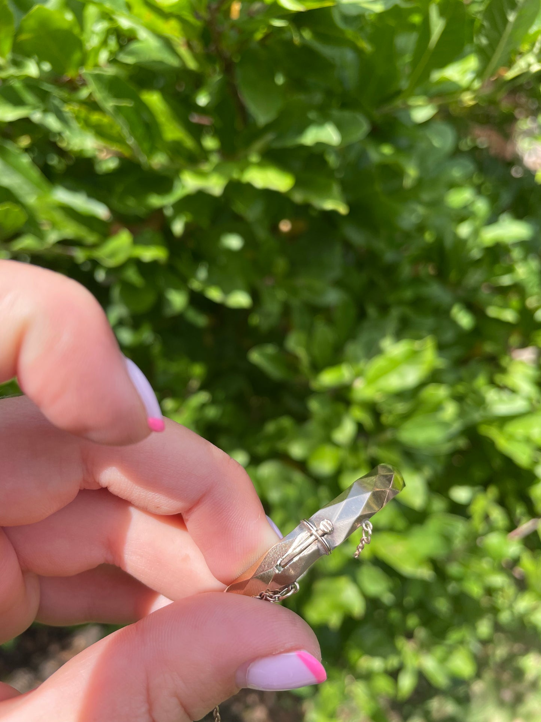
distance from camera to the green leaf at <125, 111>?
Around 36.6 centimeters.
